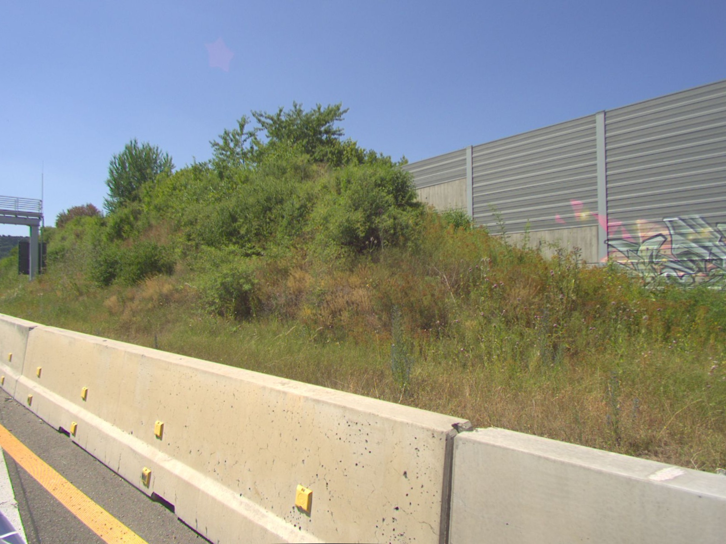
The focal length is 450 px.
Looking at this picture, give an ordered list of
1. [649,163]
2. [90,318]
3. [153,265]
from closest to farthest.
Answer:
1. [649,163]
2. [90,318]
3. [153,265]

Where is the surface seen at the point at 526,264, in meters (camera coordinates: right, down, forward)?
(3.15, -0.14, 9.03)

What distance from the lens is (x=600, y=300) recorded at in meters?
8.39

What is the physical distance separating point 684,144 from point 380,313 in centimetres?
859

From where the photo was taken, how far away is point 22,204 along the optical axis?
104ft

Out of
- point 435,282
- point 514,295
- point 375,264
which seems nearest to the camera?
point 514,295

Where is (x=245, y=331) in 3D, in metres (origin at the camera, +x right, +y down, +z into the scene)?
(-2.66, 1.31, 10.03)

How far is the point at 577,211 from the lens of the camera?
13.0m

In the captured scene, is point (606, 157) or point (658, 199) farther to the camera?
point (606, 157)

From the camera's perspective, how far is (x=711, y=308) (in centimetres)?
744

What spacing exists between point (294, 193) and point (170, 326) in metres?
5.58

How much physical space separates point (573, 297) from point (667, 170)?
5547mm

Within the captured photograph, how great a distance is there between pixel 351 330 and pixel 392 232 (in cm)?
306

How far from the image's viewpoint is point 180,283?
1409 centimetres

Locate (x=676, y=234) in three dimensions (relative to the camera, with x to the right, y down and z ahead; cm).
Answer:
(747, -88, 1144)

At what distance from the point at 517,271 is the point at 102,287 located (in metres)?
16.8

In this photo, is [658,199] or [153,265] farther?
[153,265]

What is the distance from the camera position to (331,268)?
10.9m

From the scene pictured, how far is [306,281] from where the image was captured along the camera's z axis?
10.6 m

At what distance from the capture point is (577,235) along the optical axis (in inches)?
513

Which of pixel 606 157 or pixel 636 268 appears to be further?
pixel 606 157

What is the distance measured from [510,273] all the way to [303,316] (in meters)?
4.29

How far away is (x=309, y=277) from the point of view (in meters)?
10.6
